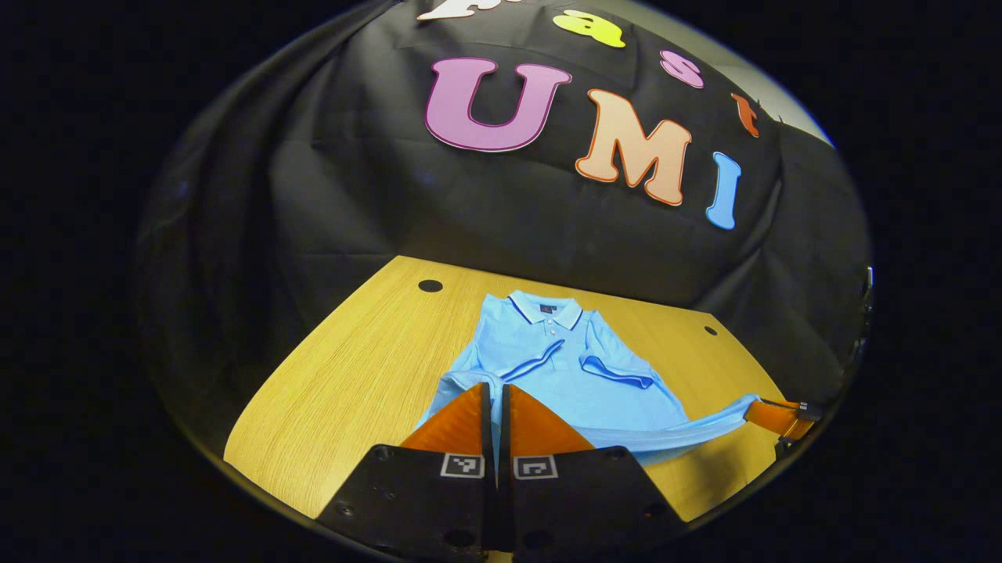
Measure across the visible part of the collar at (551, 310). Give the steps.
Physical size ≈ 14.0 cm
Edge pixels: (514, 305), (581, 315)
Size in pixels = √((581 − 514)² + (315 − 305)²) = 68 px
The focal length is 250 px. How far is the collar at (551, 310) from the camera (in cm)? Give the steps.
Depth = focal length × physical size / size in pixels = 250 × 14.0 / 68 = 51.5 cm
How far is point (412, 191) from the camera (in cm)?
52.0
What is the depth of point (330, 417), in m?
0.195
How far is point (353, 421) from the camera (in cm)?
20.3
